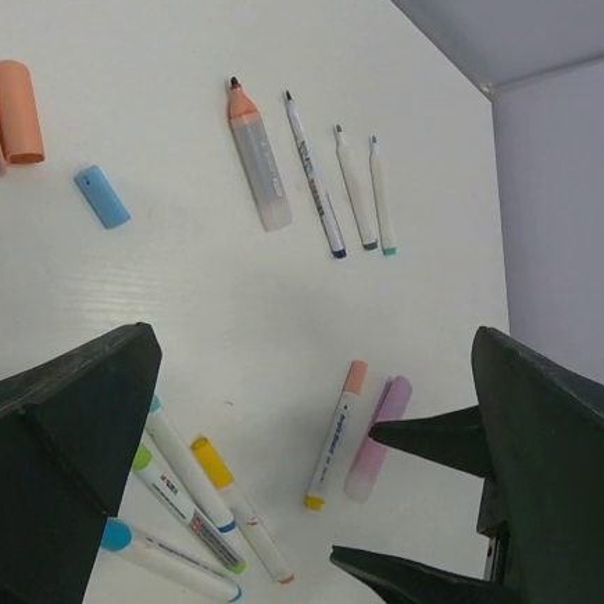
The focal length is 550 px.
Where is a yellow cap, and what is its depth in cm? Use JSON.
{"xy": [207, 457], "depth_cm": 30.4}
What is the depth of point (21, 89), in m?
0.223
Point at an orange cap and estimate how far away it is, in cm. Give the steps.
Position in the image: (7, 89)
Opposite edges: (2, 62), (23, 162)
Apparent size = sqrt((23 - 2)**2 + (162 - 62)**2) = 102 px
Actual size ~ 4.1 cm
Depth = focal length * actual size / apparent size = 550 * 4.1 / 102 = 22.1 cm
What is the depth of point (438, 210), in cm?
63.3
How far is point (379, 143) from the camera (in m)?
0.527
